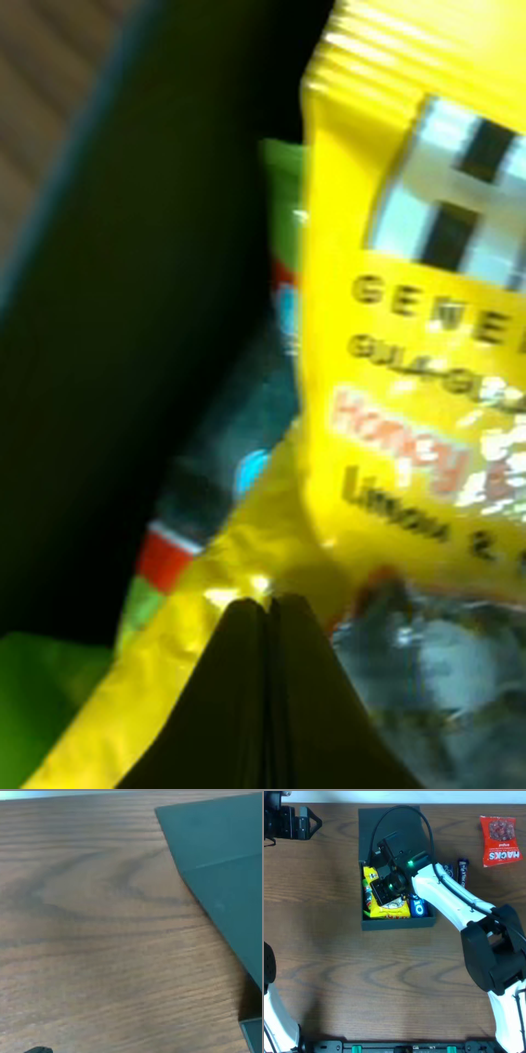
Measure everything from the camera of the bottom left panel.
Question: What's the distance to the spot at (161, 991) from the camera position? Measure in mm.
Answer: Depth: 332 mm.

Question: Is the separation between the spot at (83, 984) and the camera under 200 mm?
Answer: no

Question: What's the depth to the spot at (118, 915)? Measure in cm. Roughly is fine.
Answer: I'd estimate 35 cm.

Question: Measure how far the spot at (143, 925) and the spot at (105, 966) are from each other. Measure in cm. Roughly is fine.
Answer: 5 cm or so.

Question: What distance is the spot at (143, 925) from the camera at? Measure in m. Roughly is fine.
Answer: It's 0.35 m away.

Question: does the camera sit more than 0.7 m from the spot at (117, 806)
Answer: no

